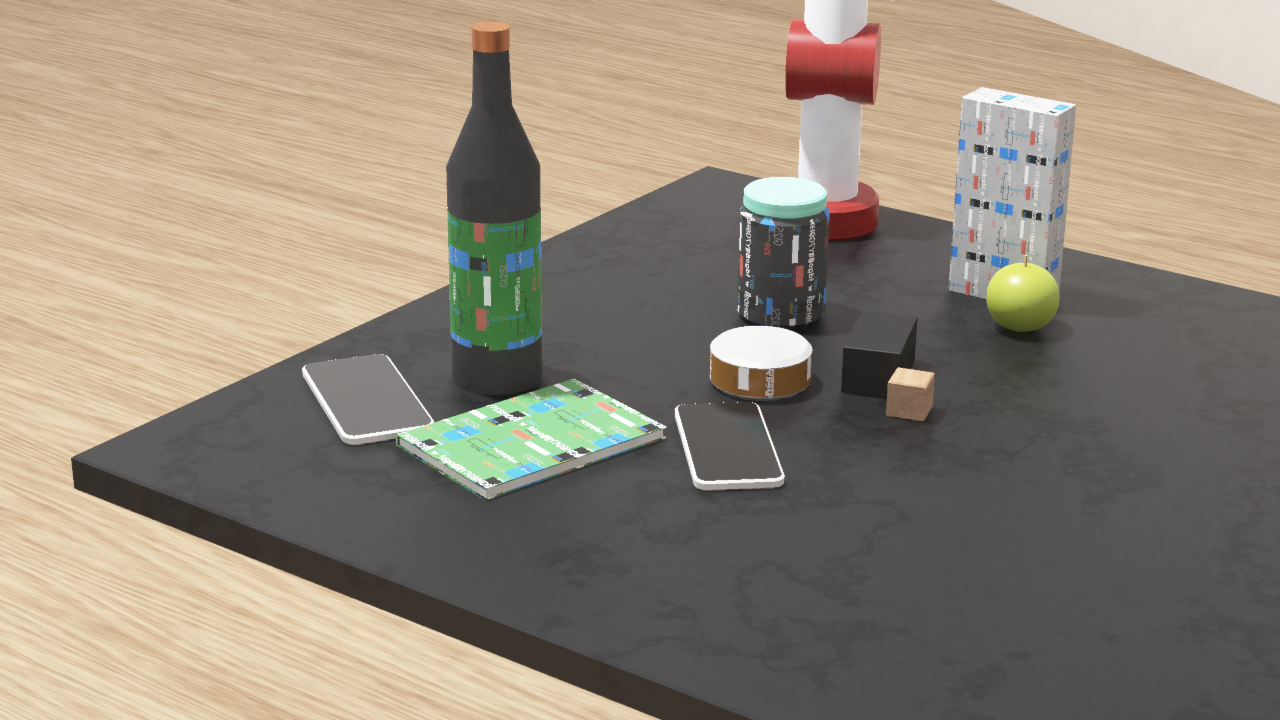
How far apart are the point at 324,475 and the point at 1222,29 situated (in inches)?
146.89

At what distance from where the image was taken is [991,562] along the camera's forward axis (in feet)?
5.11

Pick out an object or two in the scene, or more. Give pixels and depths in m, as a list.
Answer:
- jar [783,252]: 1.912 m
- phone [728,446]: 1.708 m

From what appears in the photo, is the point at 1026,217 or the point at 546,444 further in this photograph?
the point at 1026,217

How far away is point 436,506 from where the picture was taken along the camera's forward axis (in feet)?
5.34

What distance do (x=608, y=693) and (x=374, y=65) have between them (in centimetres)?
378.9

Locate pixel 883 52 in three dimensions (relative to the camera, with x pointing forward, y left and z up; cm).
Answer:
(521.1, -57.8, 73.0)

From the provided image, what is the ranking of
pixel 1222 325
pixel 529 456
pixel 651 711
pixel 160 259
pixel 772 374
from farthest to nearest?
pixel 160 259, pixel 1222 325, pixel 772 374, pixel 529 456, pixel 651 711

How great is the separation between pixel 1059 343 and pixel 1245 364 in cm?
15.8

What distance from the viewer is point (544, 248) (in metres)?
2.13

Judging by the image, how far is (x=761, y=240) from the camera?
1915 mm

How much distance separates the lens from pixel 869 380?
1812 mm

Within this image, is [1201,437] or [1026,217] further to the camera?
[1026,217]

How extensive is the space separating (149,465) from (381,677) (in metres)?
0.99

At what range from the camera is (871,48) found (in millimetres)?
2088

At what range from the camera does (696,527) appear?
1602 mm

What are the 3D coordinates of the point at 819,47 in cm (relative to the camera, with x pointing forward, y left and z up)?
(209.5, -17.1, 29.8)

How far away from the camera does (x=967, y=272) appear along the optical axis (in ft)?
6.62
